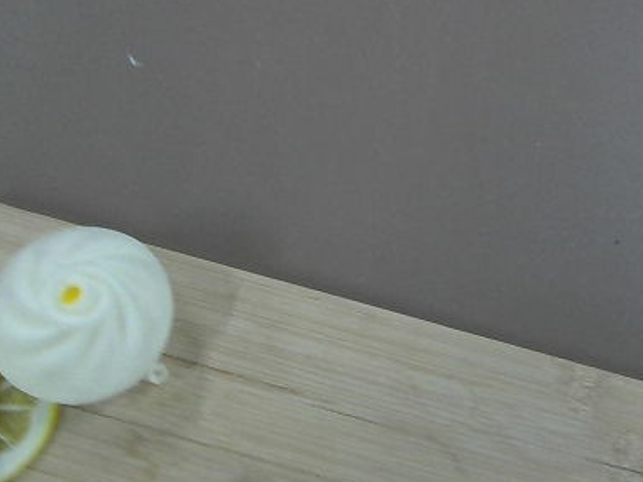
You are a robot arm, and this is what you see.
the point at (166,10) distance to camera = 34.6 cm.
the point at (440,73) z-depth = 34.5 cm.
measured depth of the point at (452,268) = 31.6 cm.
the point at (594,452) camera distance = 28.5 cm.
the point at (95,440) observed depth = 27.3 cm.
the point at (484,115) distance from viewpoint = 34.0 cm.
